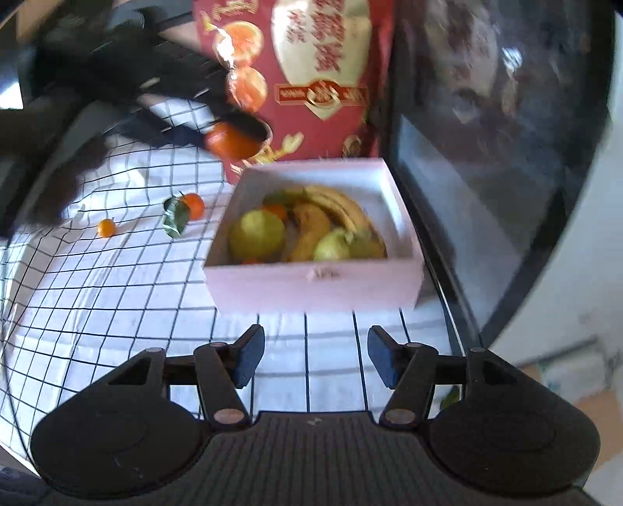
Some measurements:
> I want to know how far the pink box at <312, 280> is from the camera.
about 24.8 centimetres
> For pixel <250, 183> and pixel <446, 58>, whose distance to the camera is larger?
pixel <250, 183>
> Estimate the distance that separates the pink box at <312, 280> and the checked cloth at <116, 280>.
about 28.3 centimetres
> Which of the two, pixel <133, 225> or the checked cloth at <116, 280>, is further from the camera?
pixel <133, 225>
